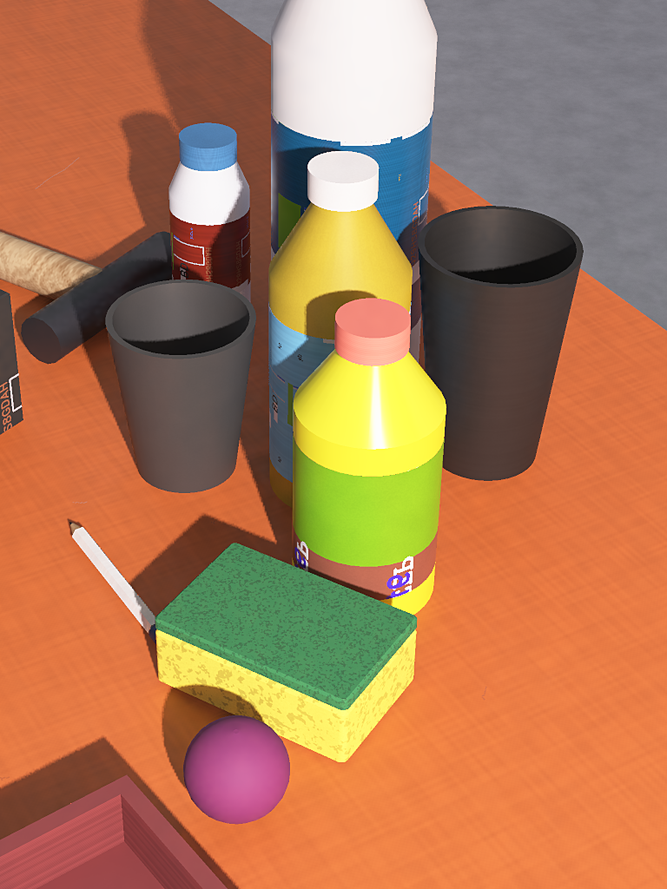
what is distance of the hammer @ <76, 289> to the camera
~0.905 meters

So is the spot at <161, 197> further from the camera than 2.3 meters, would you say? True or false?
false

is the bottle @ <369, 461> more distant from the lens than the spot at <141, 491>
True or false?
false

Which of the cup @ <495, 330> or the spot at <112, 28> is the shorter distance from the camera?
the cup @ <495, 330>

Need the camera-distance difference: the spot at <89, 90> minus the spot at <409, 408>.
~0.483 meters

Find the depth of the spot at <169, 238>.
~0.952 meters

